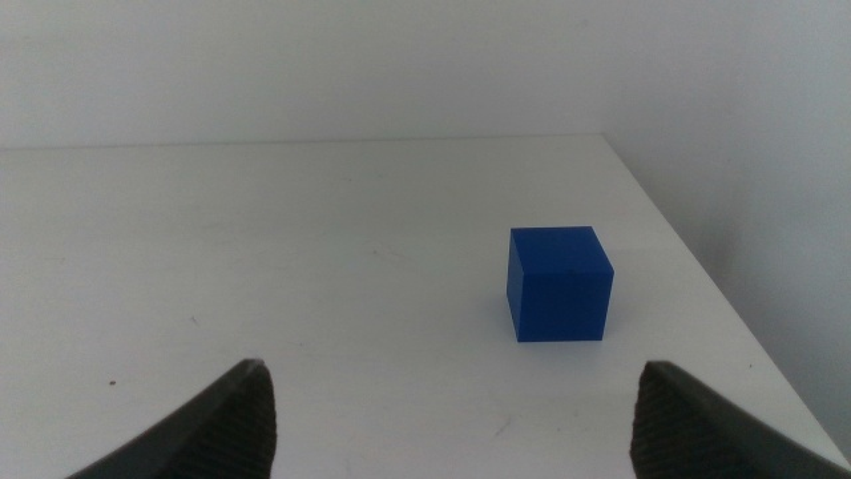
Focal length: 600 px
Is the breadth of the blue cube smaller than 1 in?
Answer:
No
